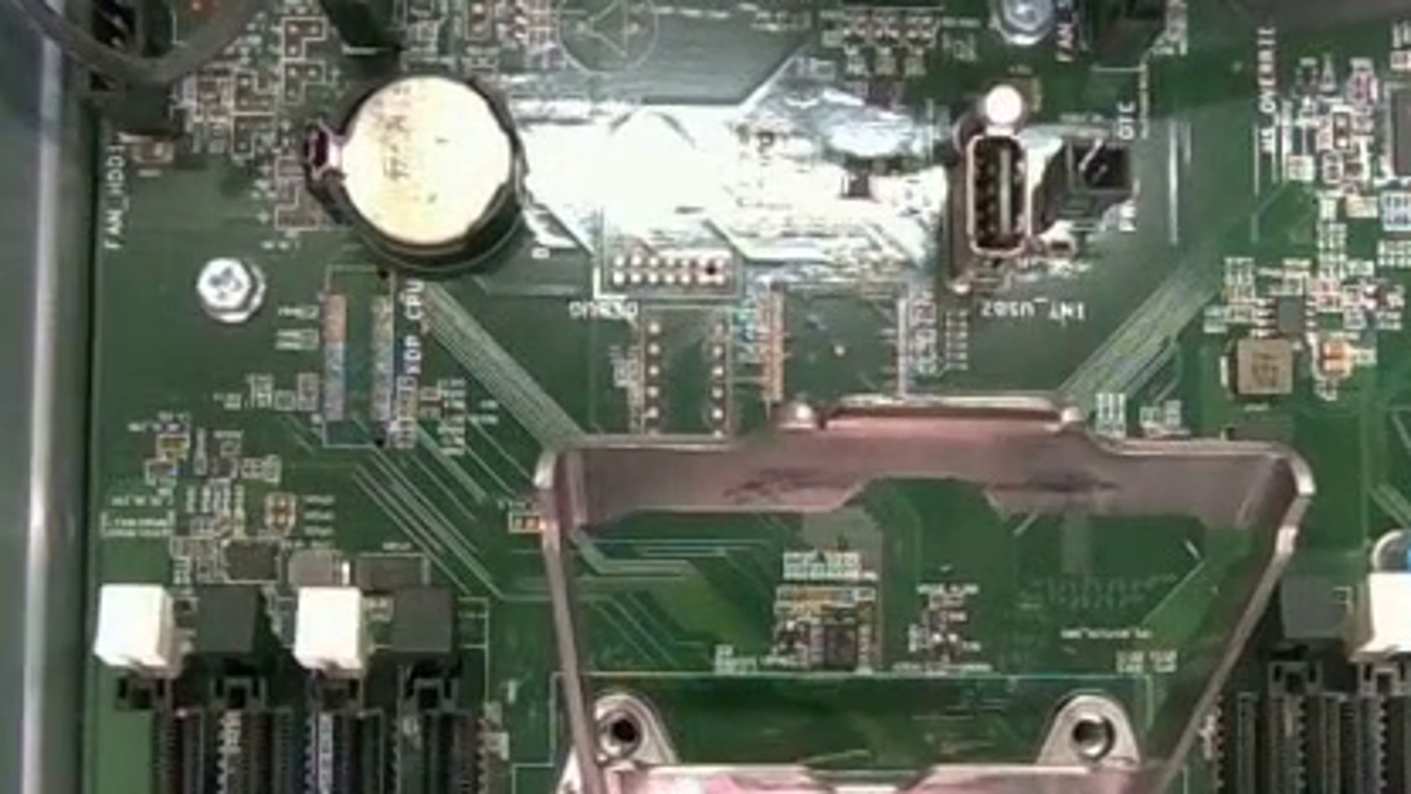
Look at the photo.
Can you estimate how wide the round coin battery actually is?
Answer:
The round coin battery has a width of 2.4 cm.
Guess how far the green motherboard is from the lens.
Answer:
The green motherboard lies at roughly 16.6 cm from the camera.
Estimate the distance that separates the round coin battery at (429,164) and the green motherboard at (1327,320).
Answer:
The round coin battery and the green motherboard are 11.0 cm apart.
